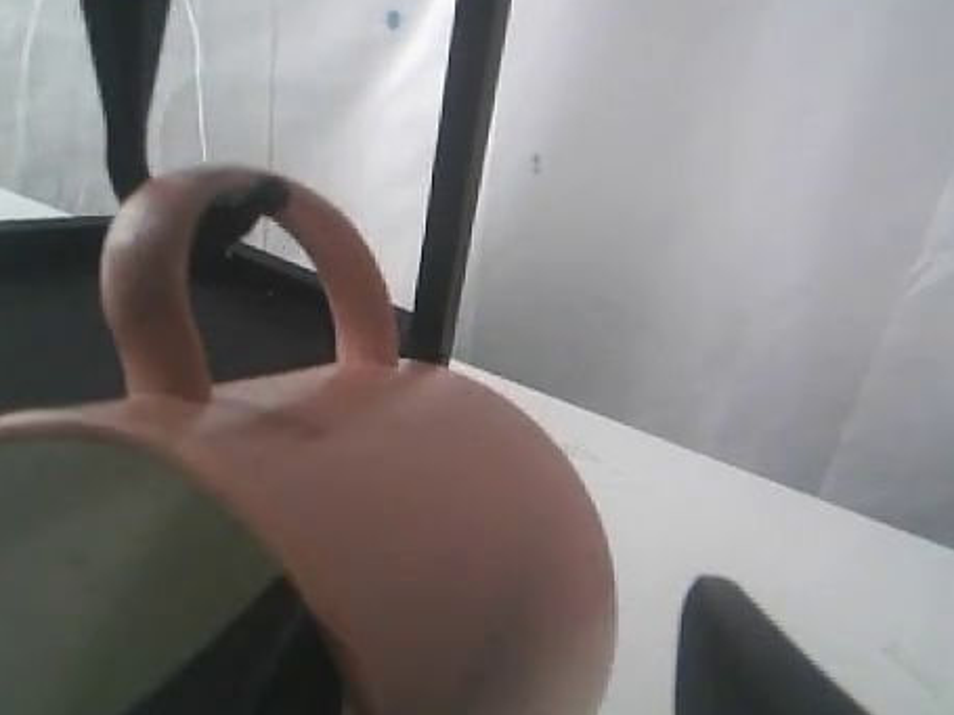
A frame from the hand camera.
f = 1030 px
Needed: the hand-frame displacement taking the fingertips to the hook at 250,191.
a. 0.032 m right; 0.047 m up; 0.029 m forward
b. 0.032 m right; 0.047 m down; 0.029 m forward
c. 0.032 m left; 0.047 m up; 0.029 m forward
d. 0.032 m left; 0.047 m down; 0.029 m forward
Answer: c. 0.032 m left; 0.047 m up; 0.029 m forward
